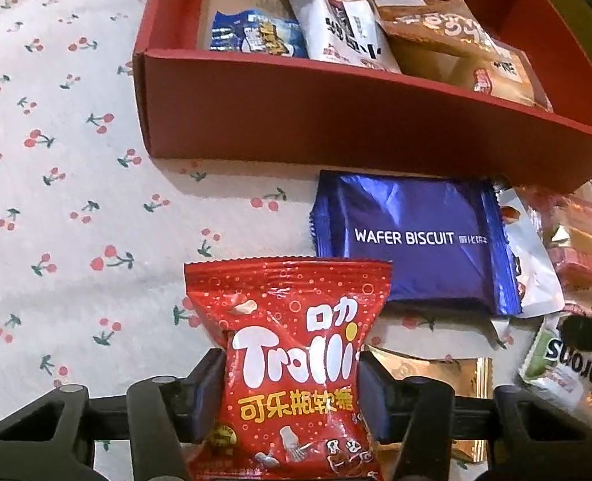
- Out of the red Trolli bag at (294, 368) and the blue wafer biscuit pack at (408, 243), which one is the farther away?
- The blue wafer biscuit pack.
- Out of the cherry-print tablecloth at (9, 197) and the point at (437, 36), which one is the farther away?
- The point at (437, 36).
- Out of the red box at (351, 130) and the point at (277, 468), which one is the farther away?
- The red box at (351, 130).
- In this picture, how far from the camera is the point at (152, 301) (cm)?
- 17.2 cm.
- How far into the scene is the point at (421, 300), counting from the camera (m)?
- 0.183 m.
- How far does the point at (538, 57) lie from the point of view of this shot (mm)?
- 278 mm.
